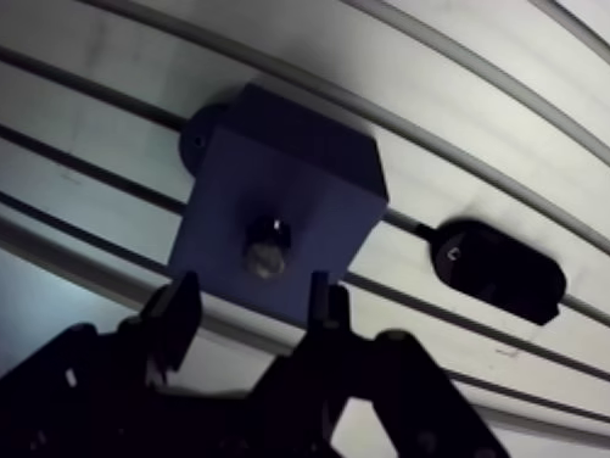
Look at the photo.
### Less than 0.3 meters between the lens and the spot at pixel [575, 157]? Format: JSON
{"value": true}

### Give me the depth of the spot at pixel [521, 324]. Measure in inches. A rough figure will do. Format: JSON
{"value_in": 12}

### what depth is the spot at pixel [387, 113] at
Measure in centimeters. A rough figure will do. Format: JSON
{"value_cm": 24}

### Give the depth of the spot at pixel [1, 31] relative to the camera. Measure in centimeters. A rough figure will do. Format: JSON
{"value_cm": 22}

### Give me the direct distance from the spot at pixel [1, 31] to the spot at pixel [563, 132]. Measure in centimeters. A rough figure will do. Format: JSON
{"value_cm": 33}

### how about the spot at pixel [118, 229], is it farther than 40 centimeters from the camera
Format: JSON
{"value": false}

